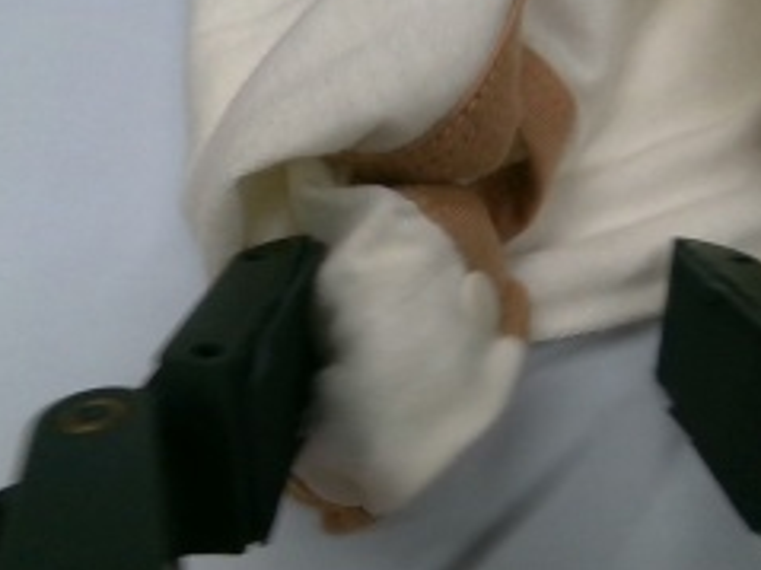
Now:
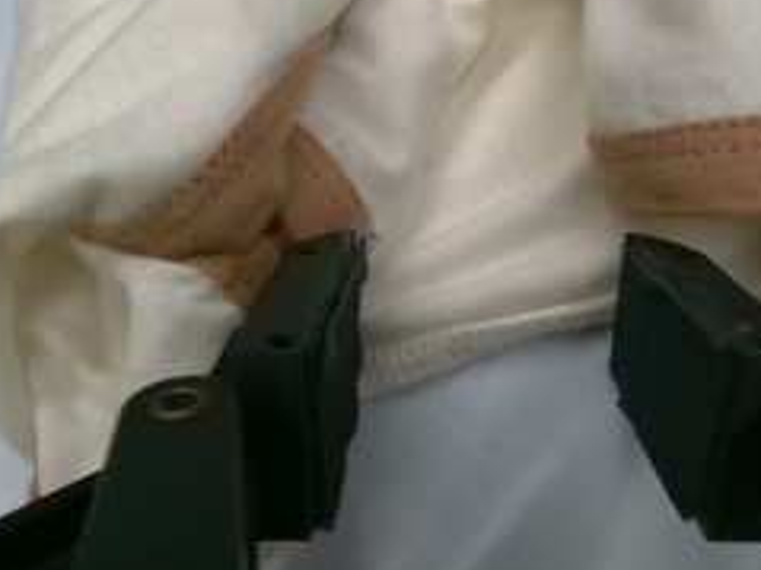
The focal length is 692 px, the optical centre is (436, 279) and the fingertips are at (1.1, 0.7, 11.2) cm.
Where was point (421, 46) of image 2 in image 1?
out of view
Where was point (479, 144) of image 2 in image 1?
[657, 57]
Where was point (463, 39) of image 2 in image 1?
out of view
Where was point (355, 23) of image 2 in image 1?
out of view
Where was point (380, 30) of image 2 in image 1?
out of view
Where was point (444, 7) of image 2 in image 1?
out of view
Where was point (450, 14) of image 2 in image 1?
out of view
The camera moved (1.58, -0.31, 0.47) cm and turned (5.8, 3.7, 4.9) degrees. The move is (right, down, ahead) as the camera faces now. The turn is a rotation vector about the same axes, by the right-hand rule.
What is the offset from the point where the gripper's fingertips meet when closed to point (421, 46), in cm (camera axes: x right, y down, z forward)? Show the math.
In image 1: out of view, so can't triangulate
Estimated depth ~ 11.2 cm
Right of the camera = (x - centre x) * depth / focal length = (421 - 436) * 11.2 / 692 = -0.2 cm
Down from the camera = (y - centre y) * depth / focal length = (46 - 279) * 11.2 / 692 = -3.8 cm
Offset = (right, down, depth) - fingertips = (-0.2, -3.8, 11.2) - (1.1, 0.7, 11.2) = (-1.3, -4.5, 0.0) cm
Between the fingers? no
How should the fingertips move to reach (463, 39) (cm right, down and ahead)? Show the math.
In image 1: out of view, so can't triangulate
Estimated depth ~ 11.6 cm
Right of the camera = (x - centre x) * depth / focal length = (463 - 436) * 11.6 / 692 = 0.5 cm
Down from the camera = (y - centre y) * depth / focal length = (39 - 279) * 11.6 / 692 = -4.0 cm
Offset = (right, down, depth) - fingertips = (0.5, -4.0, 11.6) - (1.1, 0.7, 11.2) = (-0.6, -4.7, 0.4) cm
Between the fingers? no
